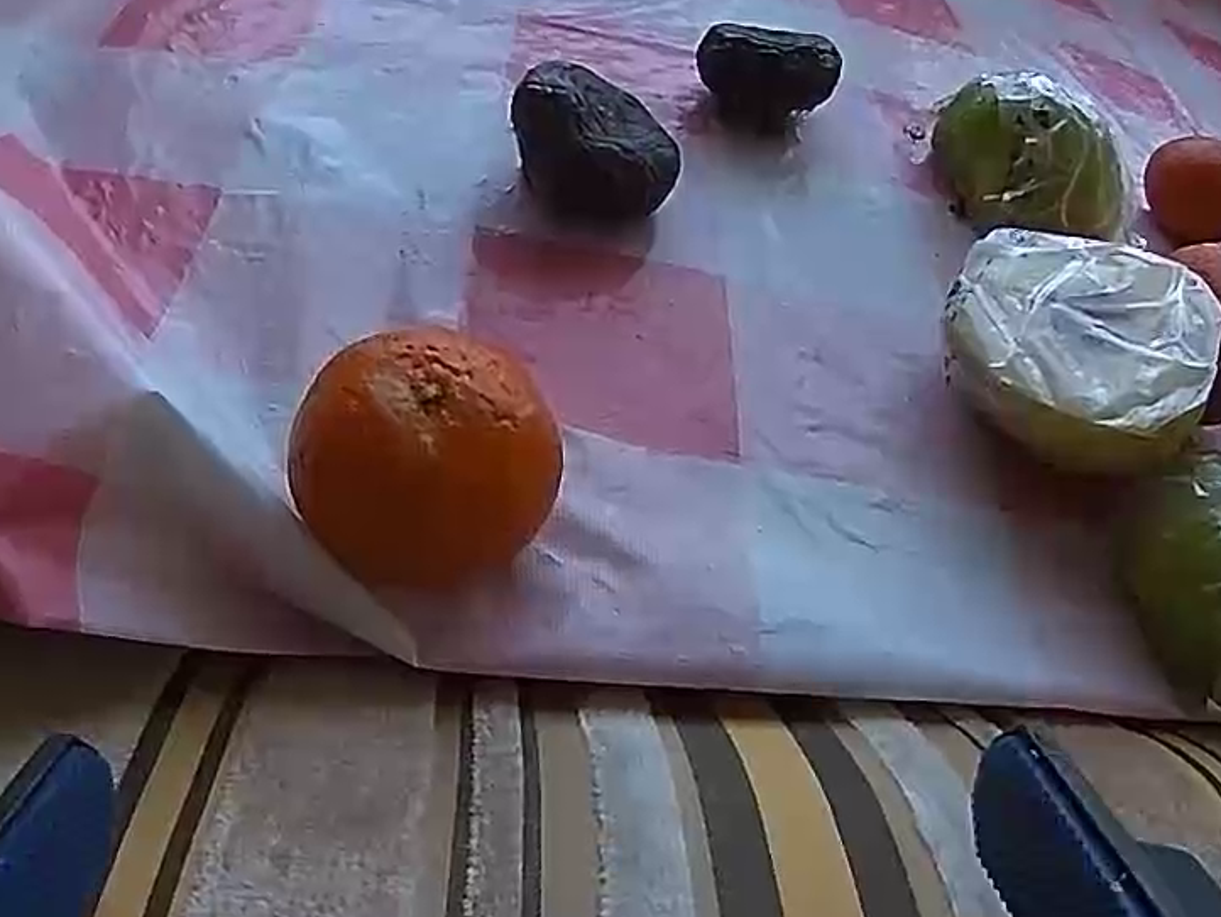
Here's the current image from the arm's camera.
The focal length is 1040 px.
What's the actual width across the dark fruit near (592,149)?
Maybe 4.0 centimeters.
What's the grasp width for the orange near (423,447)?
I'd put it at 4.1 centimeters.
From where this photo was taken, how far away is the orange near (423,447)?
Estimated at 14.6 centimeters.
